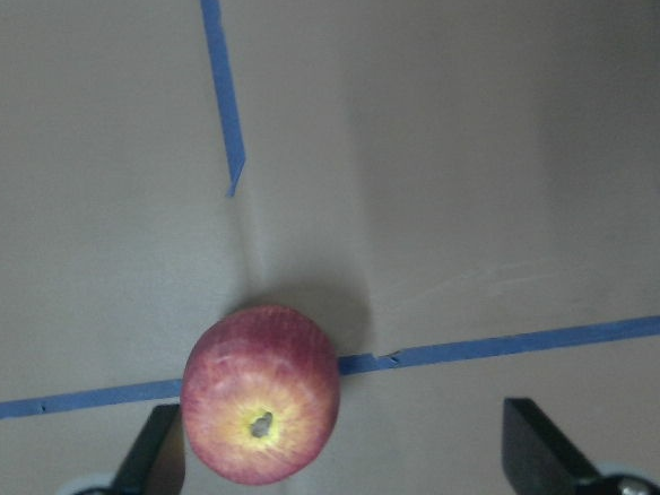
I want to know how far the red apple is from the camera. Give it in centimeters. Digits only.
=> 22.7
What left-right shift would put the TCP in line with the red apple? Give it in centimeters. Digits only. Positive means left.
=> 3.0
